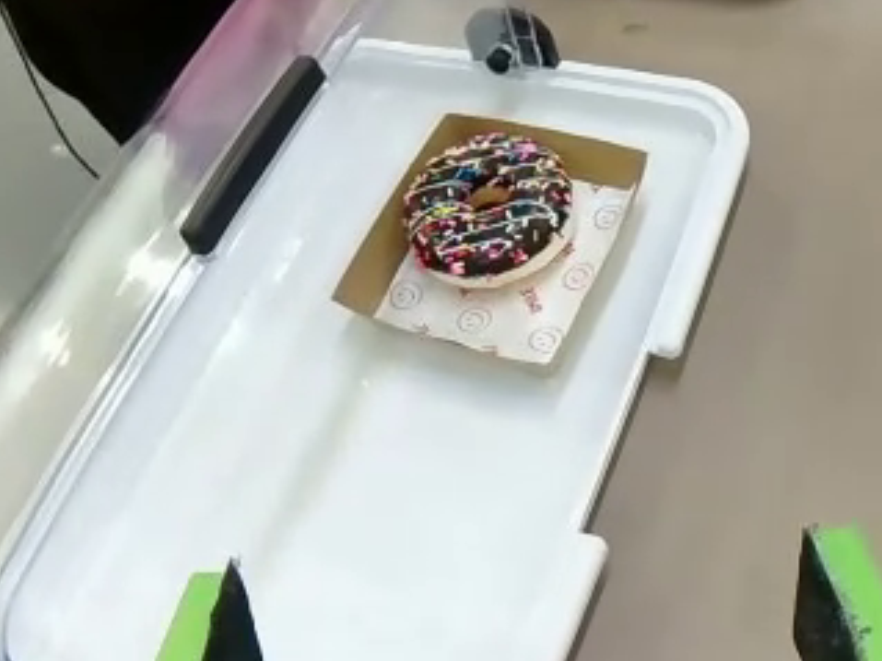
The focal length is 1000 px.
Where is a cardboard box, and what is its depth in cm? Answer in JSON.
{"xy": [518, 322], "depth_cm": 51.5}
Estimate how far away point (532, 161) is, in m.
0.541
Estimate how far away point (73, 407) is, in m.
0.331
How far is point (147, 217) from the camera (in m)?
0.373
